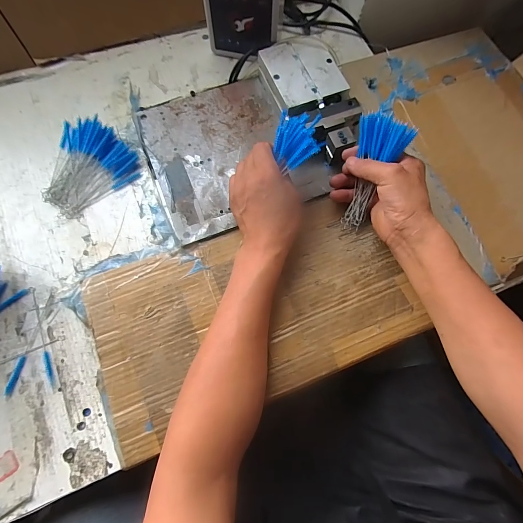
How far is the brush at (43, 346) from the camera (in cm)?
35.2
